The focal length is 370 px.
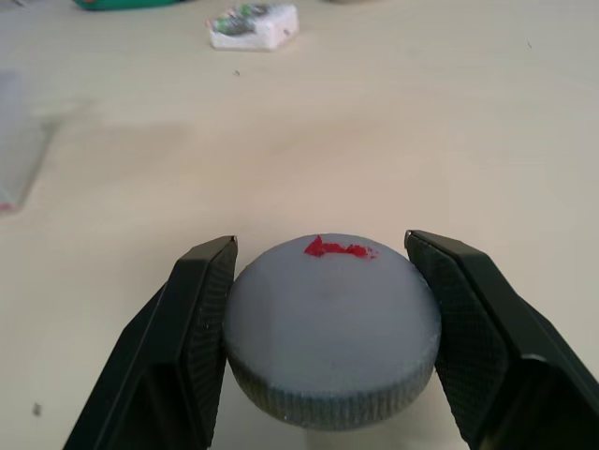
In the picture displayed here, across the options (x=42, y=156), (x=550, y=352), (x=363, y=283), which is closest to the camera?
(x=550, y=352)

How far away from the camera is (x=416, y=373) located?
6.7 cm

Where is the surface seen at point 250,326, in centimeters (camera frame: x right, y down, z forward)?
(-1.0, 2.0, 7.5)

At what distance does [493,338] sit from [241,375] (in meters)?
0.045

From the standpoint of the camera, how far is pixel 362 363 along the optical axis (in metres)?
0.067

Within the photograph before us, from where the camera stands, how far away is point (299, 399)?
6.4 centimetres

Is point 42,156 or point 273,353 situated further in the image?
point 42,156

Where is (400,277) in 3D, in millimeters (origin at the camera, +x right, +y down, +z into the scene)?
(23, 11, 83)

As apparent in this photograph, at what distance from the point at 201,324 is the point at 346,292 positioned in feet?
0.101

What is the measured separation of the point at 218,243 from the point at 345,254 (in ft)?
0.102

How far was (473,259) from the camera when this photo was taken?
0.243ft

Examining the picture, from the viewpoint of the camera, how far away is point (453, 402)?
0.240ft

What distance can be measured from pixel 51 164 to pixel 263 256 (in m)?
0.233

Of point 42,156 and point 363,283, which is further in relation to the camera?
point 42,156

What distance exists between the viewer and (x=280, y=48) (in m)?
0.369

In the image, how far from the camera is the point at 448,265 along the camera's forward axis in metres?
0.076

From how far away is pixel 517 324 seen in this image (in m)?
0.060

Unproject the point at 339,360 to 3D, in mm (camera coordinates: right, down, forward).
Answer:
(7, 24, 67)

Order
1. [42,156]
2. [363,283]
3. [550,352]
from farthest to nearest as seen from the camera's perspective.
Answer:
1. [42,156]
2. [363,283]
3. [550,352]

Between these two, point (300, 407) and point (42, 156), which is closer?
point (300, 407)

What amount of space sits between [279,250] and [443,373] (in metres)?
0.045

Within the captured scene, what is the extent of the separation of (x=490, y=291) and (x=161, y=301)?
59 mm

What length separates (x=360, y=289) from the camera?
0.262 feet
